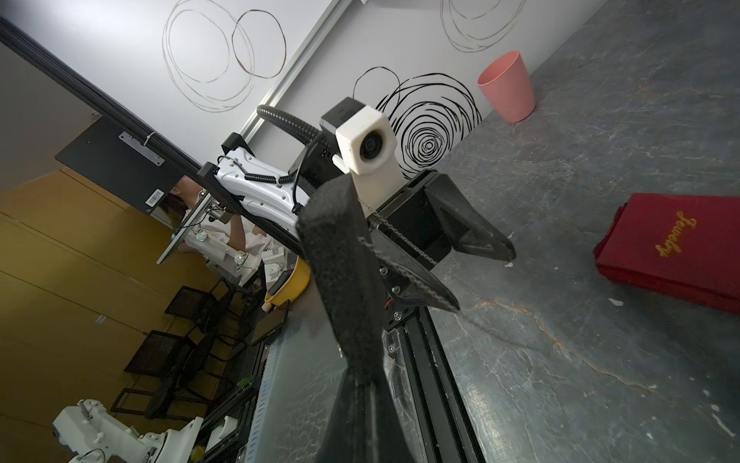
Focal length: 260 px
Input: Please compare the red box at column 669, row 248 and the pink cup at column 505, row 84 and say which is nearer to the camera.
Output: the red box
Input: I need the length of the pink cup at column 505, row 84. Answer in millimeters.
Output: 120 mm
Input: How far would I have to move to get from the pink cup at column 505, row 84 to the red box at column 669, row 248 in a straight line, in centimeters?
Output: 35.6 cm
